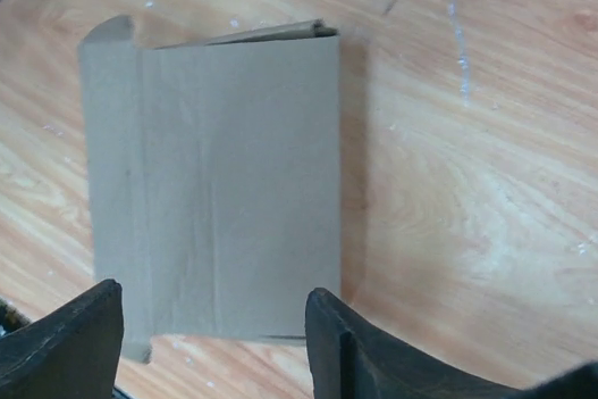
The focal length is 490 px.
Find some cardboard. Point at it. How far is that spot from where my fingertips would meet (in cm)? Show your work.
Where the fingertips would meet: at (212, 292), depth ≈ 14.9 cm
Cardboard: at (211, 114), depth ≈ 20.1 cm
Ahead = object depth − fingertip depth = 20.1 − 14.9 = 5.2 cm
Right of the fingertips ≈ -0.3 cm
Down from the fingertips ≈ -6.7 cm
Straight-line distance = √(ahead² + right² + down²) = √(5.2² + (-0.3)² + (-6.7)²) = 8.5 cm
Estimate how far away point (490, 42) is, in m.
0.190
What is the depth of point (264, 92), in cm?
19.9
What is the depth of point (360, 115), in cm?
21.3
